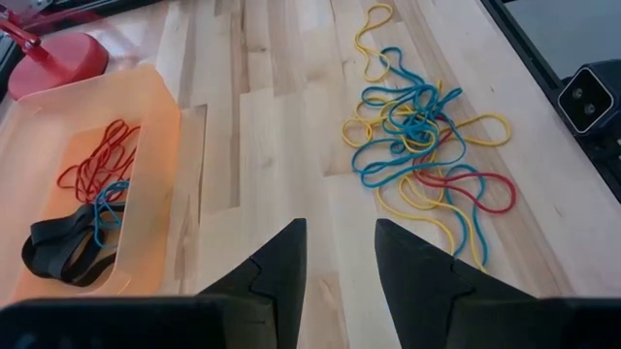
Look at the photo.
Given the gripper's current pointing direction, how far ahead of the fingertips is the orange bin at (x=68, y=112)?
=> 303mm ahead.
Align with the orange bin at (x=68, y=112): left or right?
=> Confirmed: left.
